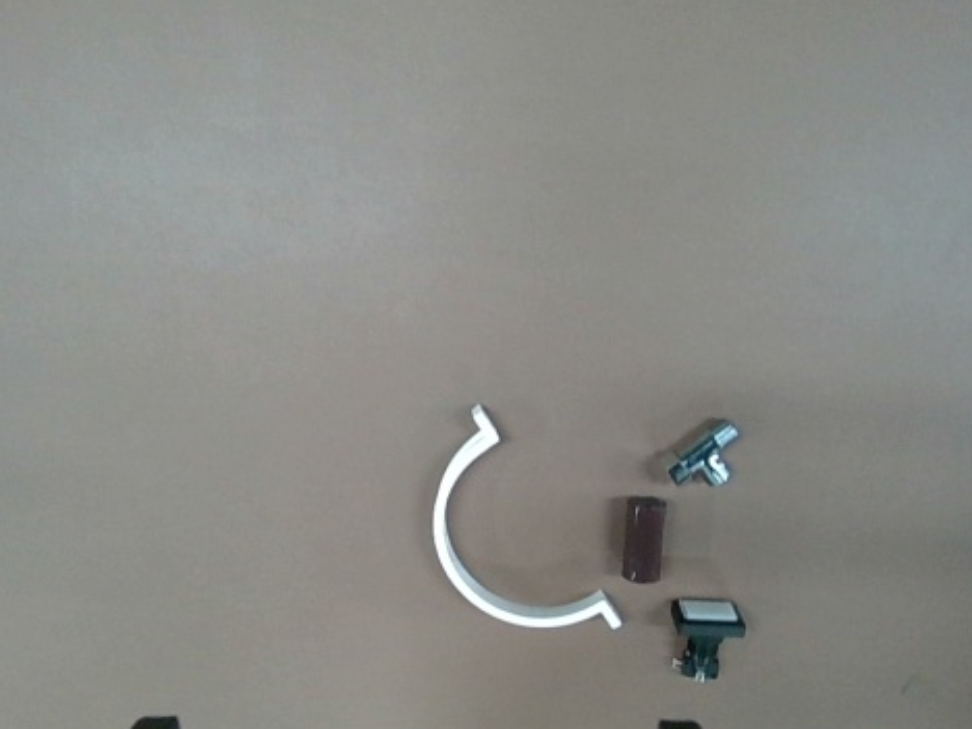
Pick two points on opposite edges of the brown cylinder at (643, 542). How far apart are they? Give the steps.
Real size ≈ 6.5 cm
Opposite edges: (641, 582), (647, 497)
Apparent size = √((647 − 641)² + (582 − 497)²) = 85 px
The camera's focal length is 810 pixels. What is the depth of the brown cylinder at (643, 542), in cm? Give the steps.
Distance from the camera = focal length × real size ÷ apparent size = 810 × 6.5 ÷ 85 = 61.9 cm
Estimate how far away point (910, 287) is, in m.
0.575
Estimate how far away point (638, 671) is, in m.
0.650
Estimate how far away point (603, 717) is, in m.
0.661
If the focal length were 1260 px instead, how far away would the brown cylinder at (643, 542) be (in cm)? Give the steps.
Distance from the camera = focal length × real size ÷ apparent size = 1260 × 6.5 ÷ 85 = 96.4 cm
